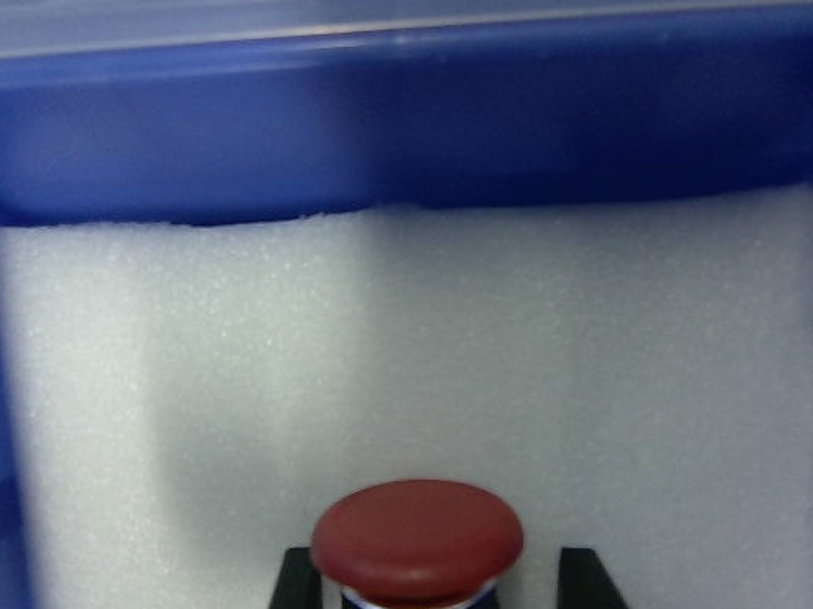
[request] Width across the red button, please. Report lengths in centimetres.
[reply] roughly 3.7 cm
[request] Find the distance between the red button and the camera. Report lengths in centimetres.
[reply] roughly 12.2 cm
